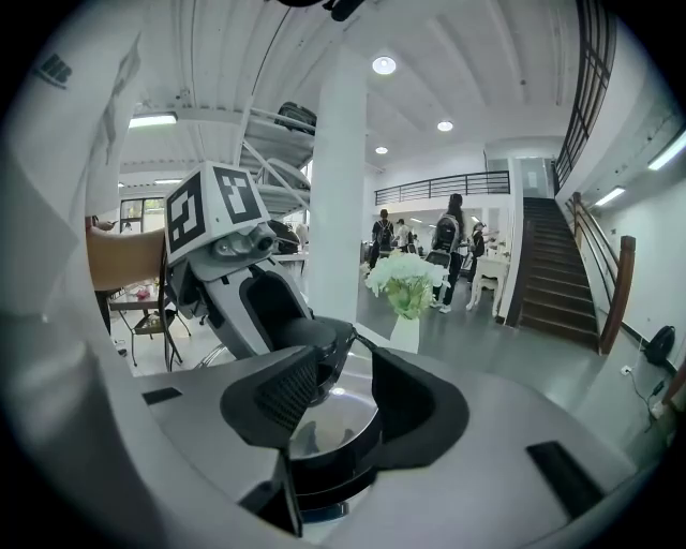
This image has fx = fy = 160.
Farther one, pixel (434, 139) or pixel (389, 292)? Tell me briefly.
Of pixel (434, 139) and pixel (389, 292), the more remote from the camera is pixel (434, 139).

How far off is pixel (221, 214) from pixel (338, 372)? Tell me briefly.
Measured in 3D, the distance from pixel (338, 372) to pixel (221, 214) is 175 millimetres.

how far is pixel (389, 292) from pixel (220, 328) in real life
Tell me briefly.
From pixel (220, 328) to pixel (389, 292) it is 290 millimetres.

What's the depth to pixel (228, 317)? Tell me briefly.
Measured from the camera, pixel (228, 317) is 105 millimetres away.

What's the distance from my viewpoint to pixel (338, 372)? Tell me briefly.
The camera sees pixel (338, 372) at a depth of 148 millimetres.

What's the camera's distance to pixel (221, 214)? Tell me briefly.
Pixel (221, 214) sits 101 millimetres from the camera.

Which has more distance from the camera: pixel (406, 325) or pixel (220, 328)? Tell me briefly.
Of pixel (220, 328) and pixel (406, 325), the camera is farther from pixel (406, 325).

